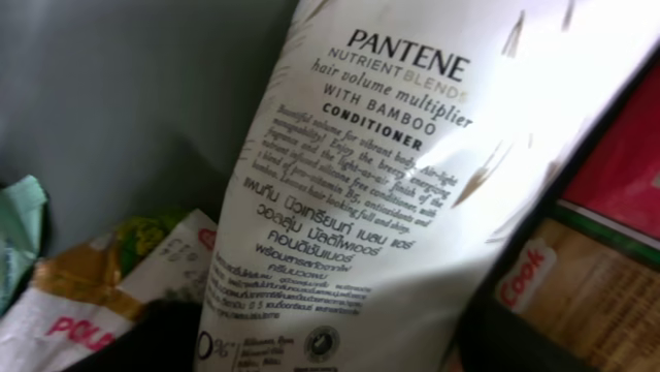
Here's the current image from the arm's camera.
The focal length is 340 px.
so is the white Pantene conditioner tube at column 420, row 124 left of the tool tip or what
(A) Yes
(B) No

(B)

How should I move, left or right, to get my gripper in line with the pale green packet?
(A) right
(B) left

(B)

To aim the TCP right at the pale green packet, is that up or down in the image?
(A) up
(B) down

(A)

